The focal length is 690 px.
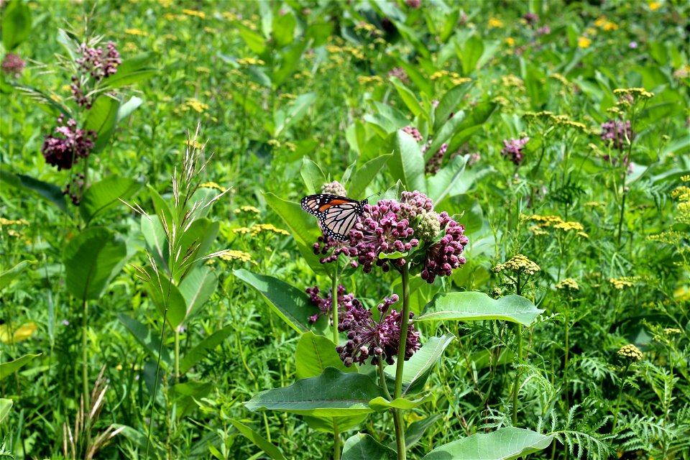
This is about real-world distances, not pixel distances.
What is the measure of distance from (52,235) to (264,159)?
1.57 m

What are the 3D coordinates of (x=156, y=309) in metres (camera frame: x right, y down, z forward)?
(-0.83, 0.35, 3.06)

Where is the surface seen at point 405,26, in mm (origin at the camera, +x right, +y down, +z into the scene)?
(626, -2127, 7227)

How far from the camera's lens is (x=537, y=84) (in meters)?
6.11

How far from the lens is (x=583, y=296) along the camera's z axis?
10.5 ft

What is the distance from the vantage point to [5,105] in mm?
6121

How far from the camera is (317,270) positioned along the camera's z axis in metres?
2.47

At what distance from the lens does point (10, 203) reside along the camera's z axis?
4.22 metres

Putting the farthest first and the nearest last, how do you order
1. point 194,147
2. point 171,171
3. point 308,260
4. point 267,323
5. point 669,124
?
1. point 669,124
2. point 171,171
3. point 267,323
4. point 308,260
5. point 194,147

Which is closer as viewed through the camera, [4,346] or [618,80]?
[4,346]

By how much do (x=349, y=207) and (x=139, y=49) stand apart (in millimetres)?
4851

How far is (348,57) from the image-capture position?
6504mm

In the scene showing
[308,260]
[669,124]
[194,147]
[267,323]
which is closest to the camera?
[194,147]

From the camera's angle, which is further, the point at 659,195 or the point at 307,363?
the point at 659,195

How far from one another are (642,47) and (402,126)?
745 centimetres

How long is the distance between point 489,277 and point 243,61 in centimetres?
264

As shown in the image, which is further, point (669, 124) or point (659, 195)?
point (669, 124)

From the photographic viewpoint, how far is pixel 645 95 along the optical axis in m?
3.29

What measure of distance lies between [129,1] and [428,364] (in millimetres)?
7589

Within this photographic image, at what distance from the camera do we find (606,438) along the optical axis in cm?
229

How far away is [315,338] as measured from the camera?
2072mm

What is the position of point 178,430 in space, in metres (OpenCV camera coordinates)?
(-0.63, 0.76, 2.62)

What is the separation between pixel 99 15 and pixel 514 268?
696cm
